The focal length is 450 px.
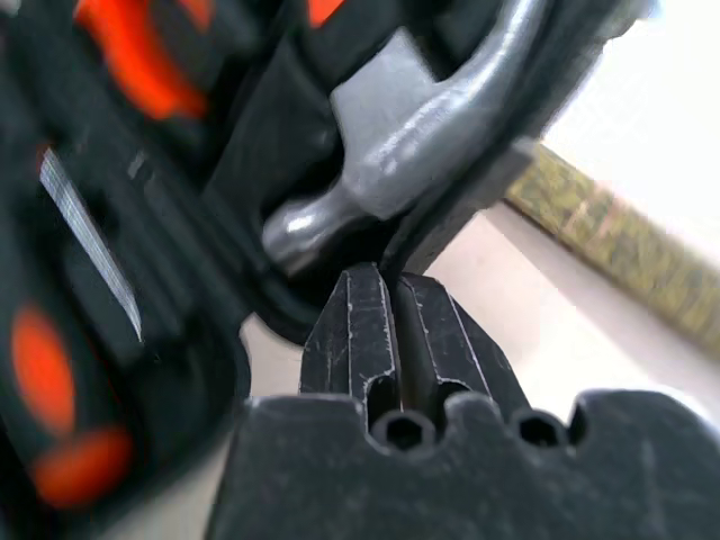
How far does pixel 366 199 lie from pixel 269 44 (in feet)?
0.203

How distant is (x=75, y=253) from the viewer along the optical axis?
0.148 meters

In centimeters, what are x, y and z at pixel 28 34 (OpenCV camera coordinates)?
(-13.1, -9.1, 17.5)

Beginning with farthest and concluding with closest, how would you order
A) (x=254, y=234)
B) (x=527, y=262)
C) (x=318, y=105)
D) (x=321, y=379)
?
(x=527, y=262)
(x=254, y=234)
(x=318, y=105)
(x=321, y=379)

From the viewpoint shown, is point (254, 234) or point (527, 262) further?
point (527, 262)

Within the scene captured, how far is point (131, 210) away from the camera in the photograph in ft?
0.470

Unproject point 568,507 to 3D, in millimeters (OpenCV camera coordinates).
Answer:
(20, 24, 43)

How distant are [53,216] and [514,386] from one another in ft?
0.512

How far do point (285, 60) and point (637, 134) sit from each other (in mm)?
282

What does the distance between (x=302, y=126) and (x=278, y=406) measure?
0.077 m

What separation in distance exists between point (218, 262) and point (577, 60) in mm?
107

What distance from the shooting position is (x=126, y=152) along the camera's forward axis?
0.485 ft

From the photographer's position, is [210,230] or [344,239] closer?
[344,239]

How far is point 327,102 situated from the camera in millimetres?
105

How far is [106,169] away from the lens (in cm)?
14.7

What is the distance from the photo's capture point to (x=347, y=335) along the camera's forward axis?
0.070 metres

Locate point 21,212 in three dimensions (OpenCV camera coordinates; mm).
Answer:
(-115, -17, 149)

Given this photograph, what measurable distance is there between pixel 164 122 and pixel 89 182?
0.032 meters

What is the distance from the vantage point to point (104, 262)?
14.6cm

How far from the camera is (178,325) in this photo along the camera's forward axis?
0.143 m

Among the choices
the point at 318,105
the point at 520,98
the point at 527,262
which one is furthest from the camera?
the point at 527,262

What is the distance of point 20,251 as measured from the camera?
0.141 meters

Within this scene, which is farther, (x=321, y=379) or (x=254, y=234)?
(x=254, y=234)
